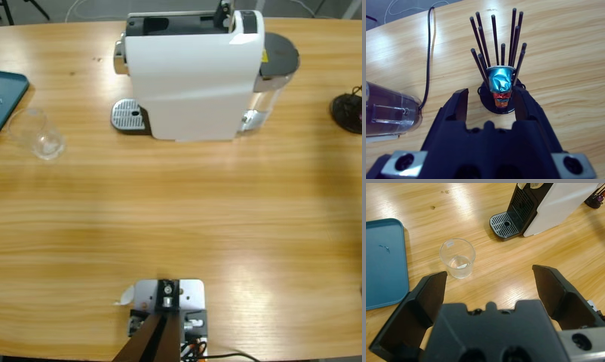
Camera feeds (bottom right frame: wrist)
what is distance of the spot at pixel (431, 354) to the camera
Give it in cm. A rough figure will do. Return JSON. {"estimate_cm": 4}
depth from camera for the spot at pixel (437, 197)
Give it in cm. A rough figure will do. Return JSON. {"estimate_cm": 36}
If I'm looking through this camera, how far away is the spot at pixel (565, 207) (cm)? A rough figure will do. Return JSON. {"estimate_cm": 30}
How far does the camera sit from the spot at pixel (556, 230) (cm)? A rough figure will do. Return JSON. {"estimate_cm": 41}
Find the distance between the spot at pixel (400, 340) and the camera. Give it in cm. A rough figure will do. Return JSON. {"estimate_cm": 6}
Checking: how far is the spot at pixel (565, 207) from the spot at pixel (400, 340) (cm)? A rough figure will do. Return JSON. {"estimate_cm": 42}
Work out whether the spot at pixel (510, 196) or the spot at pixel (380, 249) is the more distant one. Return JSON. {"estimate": "spot at pixel (510, 196)"}
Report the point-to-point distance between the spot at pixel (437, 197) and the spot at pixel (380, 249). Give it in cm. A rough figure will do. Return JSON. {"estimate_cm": 23}
